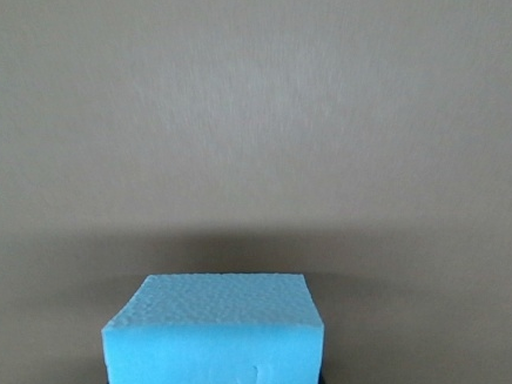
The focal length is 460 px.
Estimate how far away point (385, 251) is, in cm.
16.7
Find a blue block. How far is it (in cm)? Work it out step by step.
Pixel: (214, 355)
Edges: (108, 377), (317, 377)
Apparent span = 317 - 108 = 209 px
Actual span ≈ 5.6 cm
Depth = focal length * actual span / apparent span = 460 * 5.6 / 209 = 12.3 cm
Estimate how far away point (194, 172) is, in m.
0.165
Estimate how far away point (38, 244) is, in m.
0.167
